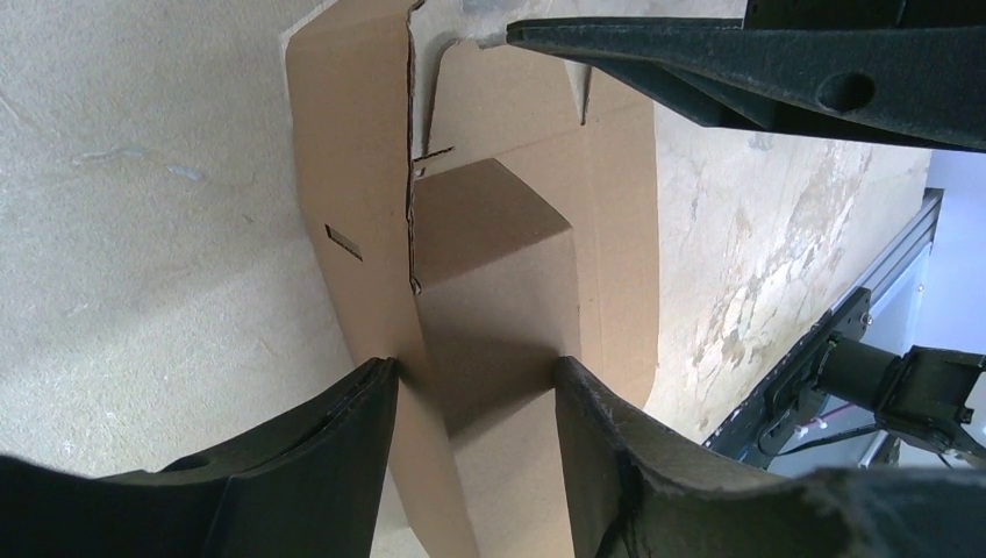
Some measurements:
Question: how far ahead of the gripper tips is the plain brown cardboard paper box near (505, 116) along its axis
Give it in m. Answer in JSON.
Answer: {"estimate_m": 0.121}

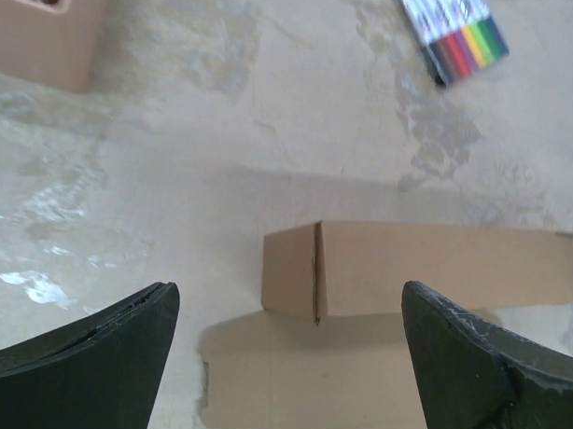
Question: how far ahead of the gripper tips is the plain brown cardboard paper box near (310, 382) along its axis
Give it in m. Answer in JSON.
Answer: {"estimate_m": 0.028}

